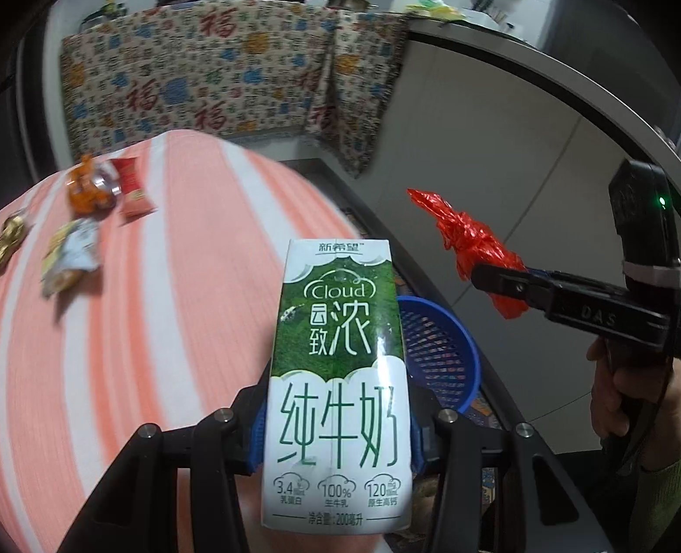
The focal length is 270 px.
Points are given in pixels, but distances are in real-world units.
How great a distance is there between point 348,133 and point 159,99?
65.3 centimetres

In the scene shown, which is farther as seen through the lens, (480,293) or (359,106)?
(359,106)

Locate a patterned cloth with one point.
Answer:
(218, 74)

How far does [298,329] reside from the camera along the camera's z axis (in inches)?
3.89

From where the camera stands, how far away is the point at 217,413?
0.243ft

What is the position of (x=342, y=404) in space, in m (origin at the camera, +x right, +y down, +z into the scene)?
(0.001, 0.042, 0.081)

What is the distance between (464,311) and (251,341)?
0.652 meters

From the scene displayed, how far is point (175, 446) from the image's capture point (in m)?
0.060

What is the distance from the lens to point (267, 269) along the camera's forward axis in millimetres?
202

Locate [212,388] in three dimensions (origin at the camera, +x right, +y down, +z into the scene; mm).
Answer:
(-78, 67, 138)

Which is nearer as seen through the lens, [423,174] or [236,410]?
[236,410]

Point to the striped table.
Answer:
(165, 323)

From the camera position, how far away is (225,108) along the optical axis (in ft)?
2.358

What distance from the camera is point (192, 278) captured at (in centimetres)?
18.4

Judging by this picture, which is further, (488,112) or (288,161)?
(288,161)

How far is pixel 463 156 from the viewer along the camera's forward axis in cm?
55.1

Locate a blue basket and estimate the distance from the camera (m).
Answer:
[444,362], 0.530 m

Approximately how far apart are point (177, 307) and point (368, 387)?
0.497 feet

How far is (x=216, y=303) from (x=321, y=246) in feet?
0.331

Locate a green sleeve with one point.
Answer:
(665, 498)

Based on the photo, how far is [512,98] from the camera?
1.248ft
